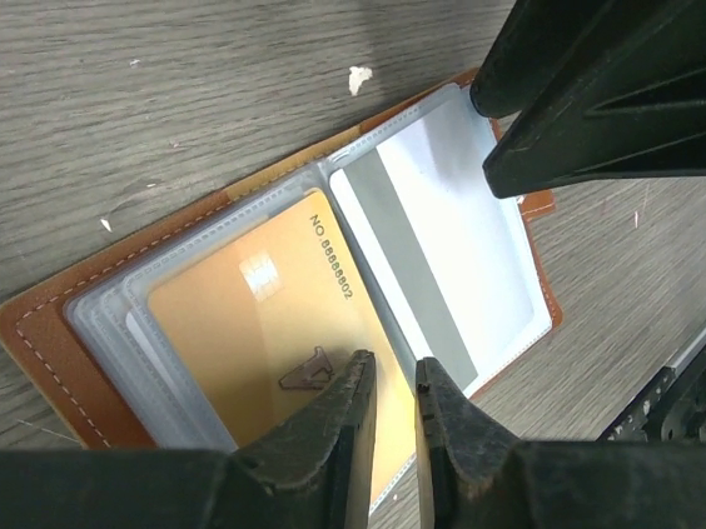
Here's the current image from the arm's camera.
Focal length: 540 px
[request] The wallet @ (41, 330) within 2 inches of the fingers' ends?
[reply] no
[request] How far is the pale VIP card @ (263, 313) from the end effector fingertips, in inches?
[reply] Close to 1.6 inches.
